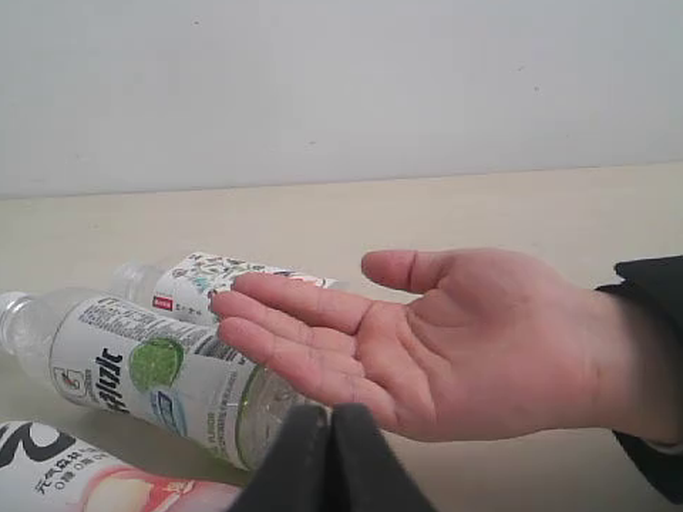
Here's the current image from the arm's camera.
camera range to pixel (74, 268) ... 59.1 centimetres
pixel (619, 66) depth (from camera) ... 60.6 centimetres
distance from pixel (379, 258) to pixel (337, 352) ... 5.7 centimetres
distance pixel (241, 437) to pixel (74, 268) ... 33.7 centimetres
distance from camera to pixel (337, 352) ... 27.1 centimetres
